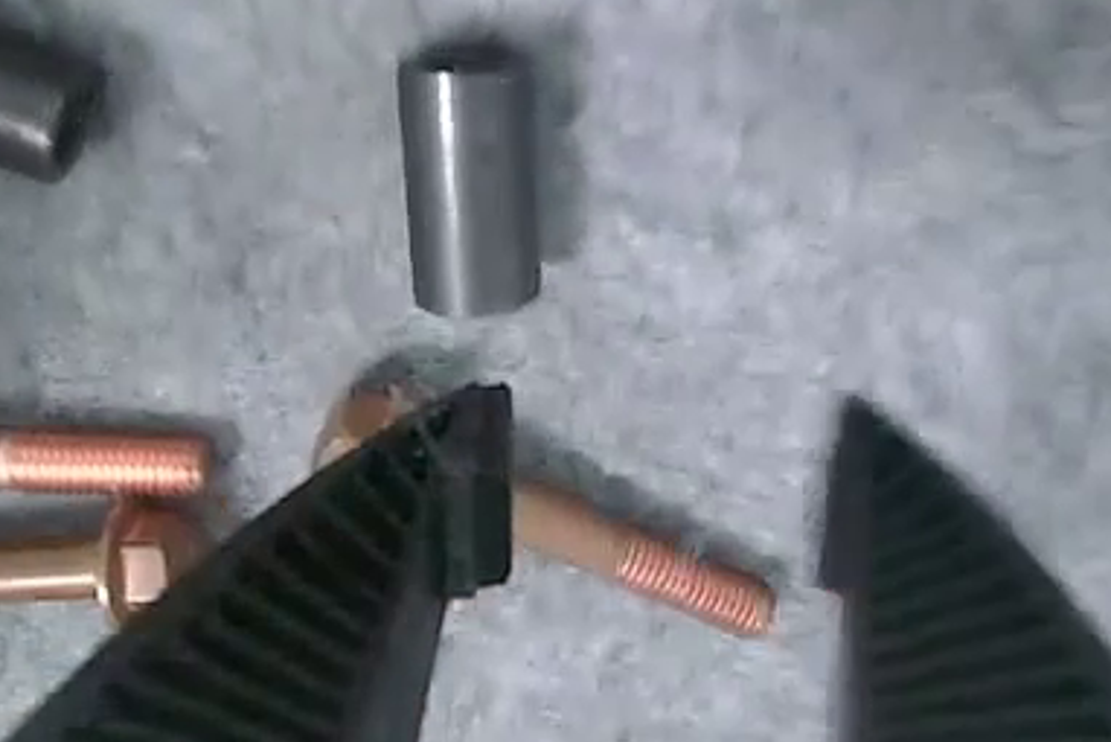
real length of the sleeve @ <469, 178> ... 39mm
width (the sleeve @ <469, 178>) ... 17mm
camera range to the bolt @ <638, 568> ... 199mm
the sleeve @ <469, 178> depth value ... 170mm
